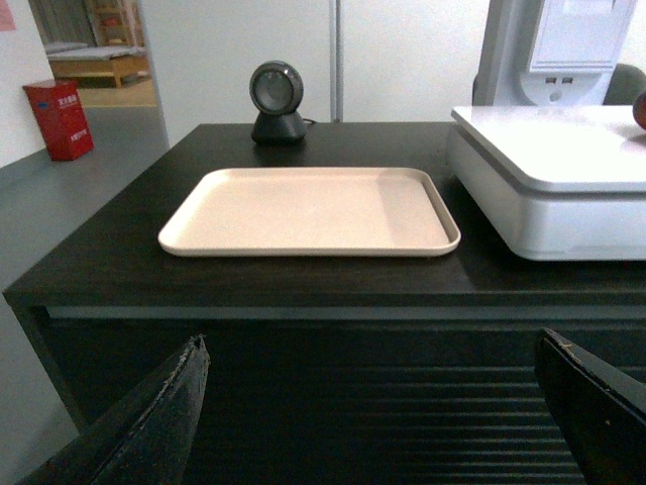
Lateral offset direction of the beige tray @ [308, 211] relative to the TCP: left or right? Left.
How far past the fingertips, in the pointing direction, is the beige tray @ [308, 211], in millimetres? 360 millimetres.
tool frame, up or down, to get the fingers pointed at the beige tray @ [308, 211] Down.
